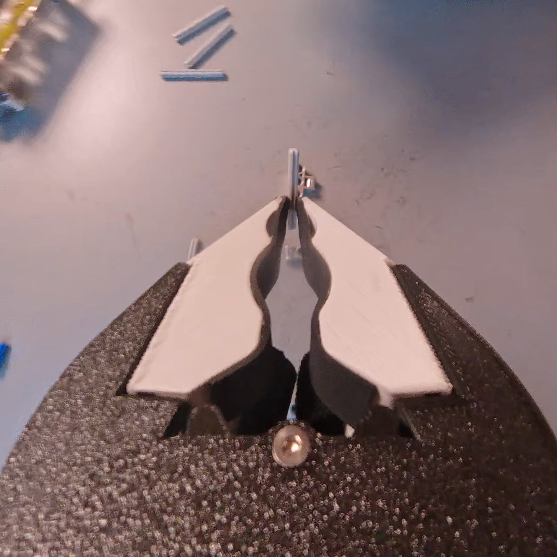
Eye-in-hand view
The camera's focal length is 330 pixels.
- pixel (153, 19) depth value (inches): 8
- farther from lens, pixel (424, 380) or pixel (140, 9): pixel (140, 9)
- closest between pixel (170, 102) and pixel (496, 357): pixel (496, 357)
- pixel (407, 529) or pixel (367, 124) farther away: pixel (367, 124)
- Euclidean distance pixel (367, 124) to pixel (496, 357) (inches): 7
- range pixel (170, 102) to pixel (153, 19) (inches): 2
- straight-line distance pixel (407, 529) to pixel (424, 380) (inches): 1
